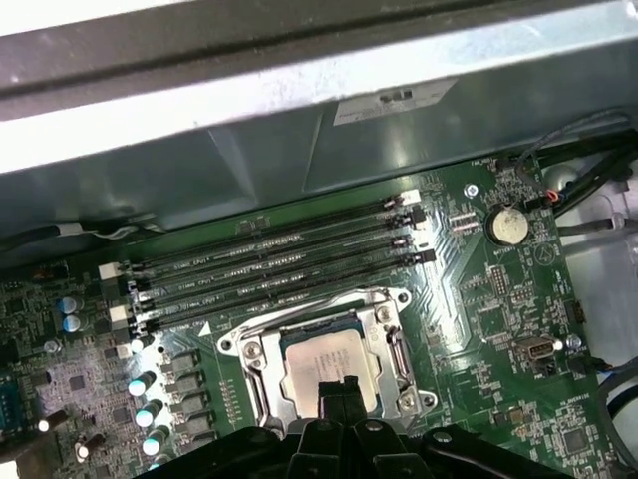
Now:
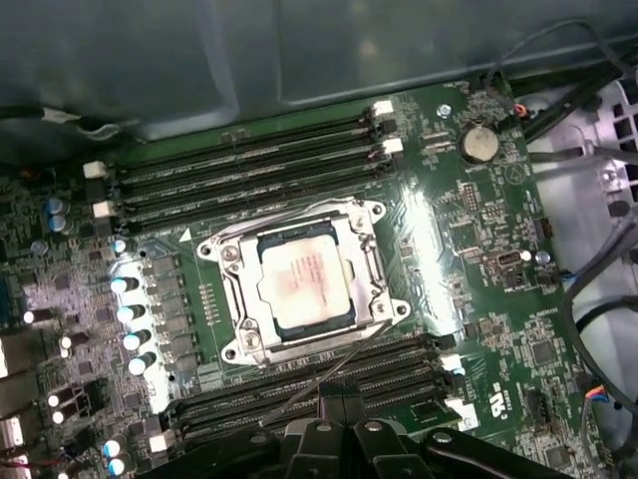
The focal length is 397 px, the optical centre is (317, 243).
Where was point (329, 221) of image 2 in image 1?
[354, 313]
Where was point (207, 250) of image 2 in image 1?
[228, 345]
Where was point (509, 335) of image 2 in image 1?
[540, 424]
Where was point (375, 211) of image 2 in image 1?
[401, 299]
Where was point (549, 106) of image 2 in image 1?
[578, 177]
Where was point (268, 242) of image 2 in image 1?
[291, 338]
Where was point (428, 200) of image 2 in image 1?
[455, 285]
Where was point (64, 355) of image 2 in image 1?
[80, 461]
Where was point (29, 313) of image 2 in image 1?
[44, 422]
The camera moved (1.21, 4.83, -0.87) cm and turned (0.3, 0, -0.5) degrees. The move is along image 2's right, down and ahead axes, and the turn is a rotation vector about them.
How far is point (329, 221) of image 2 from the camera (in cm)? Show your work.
In image 1: (354, 313)
Lens distortion: small
Corrected for the turn = (354, 313) rotated by (-0.3, 0, 0.5) degrees = (353, 315)
Parallax in y = 315 - 221 = 94 px
Pixels from centre = 315 - 243 = 72 px
Depth = (focal length × move down - pixels from centre × move ahead) / parallax = (397 × 4.83 - 72 × (-0.87)) / 94 = (1917.51 - (-62.64)) / 94 = 1980.15 / 94 = 21.1 cm
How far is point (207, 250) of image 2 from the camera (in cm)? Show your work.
In image 1: (228, 345)
Lens distortion: small
Corrected for the turn = (228, 345) rotated by (-0.3, 0, 0.5) degrees = (227, 346)
Parallax in y = 346 - 250 = 96 px
Pixels from centre = 346 - 243 = 103 px
Depth = (focal length × move down - pixels from centre × move ahead) / parallax = (397 × 4.83 - 103 × (-0.87)) / 96 = (1917.51 - (-89.61)) / 96 = 2007.12 / 96 = 20.9 cm
